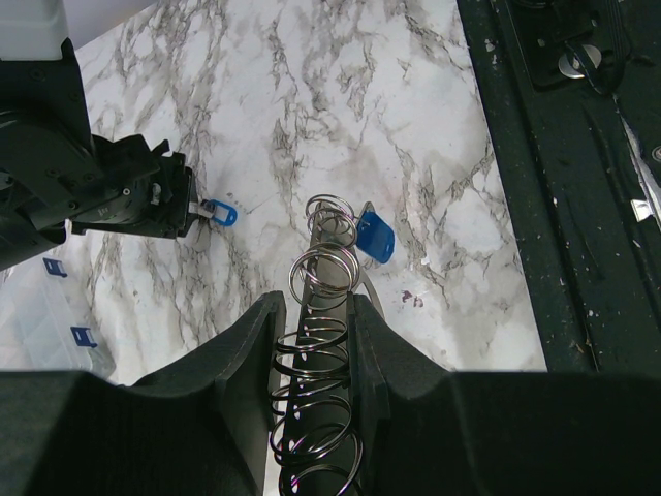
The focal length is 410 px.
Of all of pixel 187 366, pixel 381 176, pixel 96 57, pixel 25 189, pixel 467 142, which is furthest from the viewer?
pixel 96 57

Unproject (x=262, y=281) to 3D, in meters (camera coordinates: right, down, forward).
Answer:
(-0.071, 0.029, 0.406)

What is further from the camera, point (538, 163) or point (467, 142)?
point (467, 142)

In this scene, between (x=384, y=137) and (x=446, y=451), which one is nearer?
(x=446, y=451)

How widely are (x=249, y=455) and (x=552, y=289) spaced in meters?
0.283

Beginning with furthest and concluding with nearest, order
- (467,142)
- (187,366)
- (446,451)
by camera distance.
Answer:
(467,142), (187,366), (446,451)

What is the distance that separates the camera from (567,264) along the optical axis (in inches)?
11.79

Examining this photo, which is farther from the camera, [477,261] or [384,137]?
[384,137]

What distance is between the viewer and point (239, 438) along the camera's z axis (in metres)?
0.073

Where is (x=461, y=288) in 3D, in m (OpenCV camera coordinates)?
(0.102, 0.029, 0.325)

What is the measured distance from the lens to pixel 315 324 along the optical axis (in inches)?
5.64

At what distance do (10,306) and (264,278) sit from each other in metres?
0.362

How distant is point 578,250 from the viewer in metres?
0.298

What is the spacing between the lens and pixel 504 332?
0.996 ft

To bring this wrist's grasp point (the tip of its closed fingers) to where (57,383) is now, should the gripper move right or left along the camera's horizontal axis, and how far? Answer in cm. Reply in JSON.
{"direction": "left", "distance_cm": 1.6}

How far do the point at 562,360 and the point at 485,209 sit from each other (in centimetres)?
12.7

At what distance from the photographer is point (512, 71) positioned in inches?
13.91

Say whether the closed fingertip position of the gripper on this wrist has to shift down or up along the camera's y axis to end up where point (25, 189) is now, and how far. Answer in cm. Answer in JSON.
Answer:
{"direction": "up", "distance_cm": 5.7}

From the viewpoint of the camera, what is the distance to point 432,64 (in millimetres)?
387

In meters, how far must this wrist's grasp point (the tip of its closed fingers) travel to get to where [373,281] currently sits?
0.212

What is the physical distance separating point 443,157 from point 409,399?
344 mm

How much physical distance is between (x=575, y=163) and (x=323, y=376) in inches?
11.34

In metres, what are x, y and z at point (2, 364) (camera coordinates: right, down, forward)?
(-0.408, 0.137, 0.493)

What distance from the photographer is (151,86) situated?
569 mm

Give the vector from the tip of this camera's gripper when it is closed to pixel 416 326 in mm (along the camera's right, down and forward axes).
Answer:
(75, 41, 183)

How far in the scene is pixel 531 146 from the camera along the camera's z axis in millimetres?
332

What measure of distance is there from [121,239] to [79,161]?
1.039 feet
